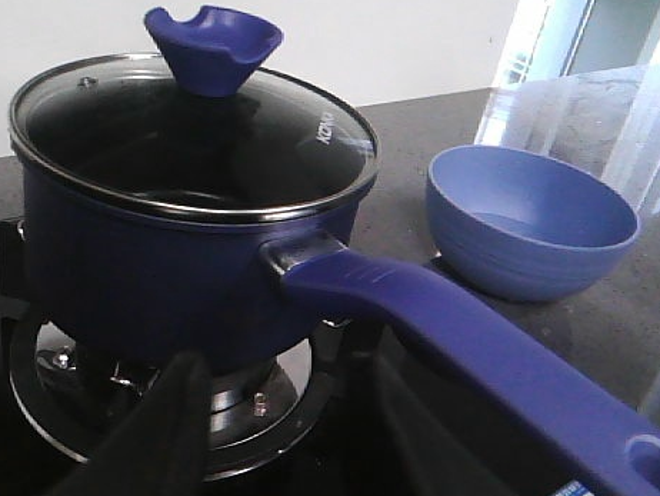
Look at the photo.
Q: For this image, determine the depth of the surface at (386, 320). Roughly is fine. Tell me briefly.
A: The surface at (386, 320) lies at roughly 23cm from the camera.
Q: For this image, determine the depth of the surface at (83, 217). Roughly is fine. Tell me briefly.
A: The surface at (83, 217) lies at roughly 27cm from the camera.
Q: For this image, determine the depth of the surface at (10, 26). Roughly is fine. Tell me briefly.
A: The surface at (10, 26) lies at roughly 50cm from the camera.
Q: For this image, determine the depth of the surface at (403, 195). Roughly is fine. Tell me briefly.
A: The surface at (403, 195) lies at roughly 62cm from the camera.
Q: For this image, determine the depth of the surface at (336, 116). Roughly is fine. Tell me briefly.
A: The surface at (336, 116) lies at roughly 35cm from the camera.
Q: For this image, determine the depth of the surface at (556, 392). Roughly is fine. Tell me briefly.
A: The surface at (556, 392) lies at roughly 20cm from the camera.
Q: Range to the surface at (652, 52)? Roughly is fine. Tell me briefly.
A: The scene depth at the surface at (652, 52) is 171cm.
